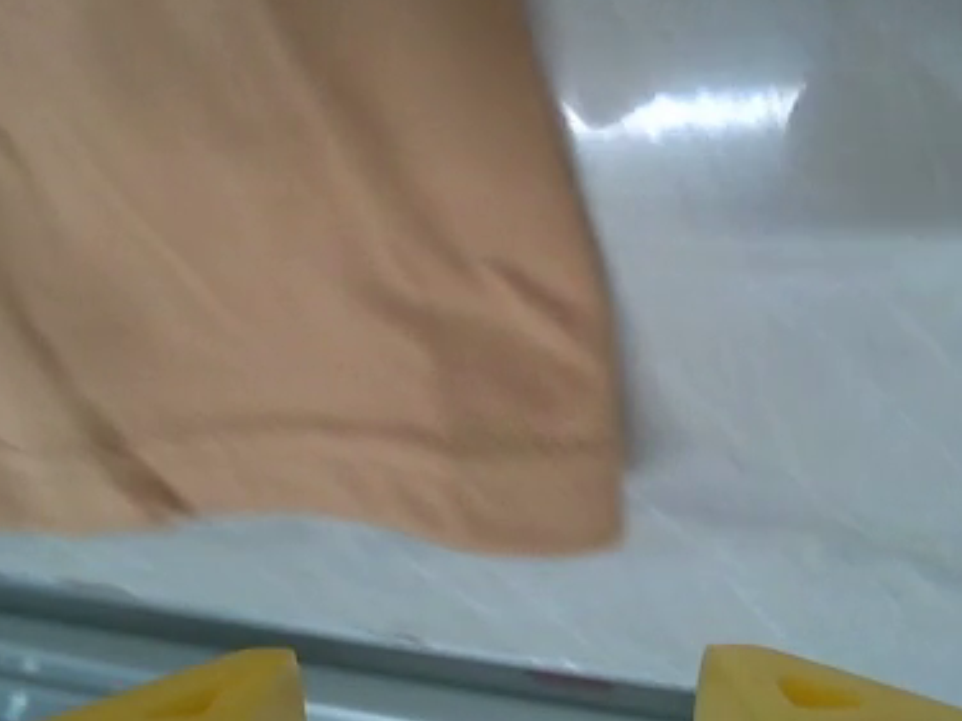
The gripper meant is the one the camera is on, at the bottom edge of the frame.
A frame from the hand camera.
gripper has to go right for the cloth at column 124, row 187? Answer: no
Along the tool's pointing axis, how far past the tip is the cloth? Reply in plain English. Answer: 7 centimeters from the fingertips.
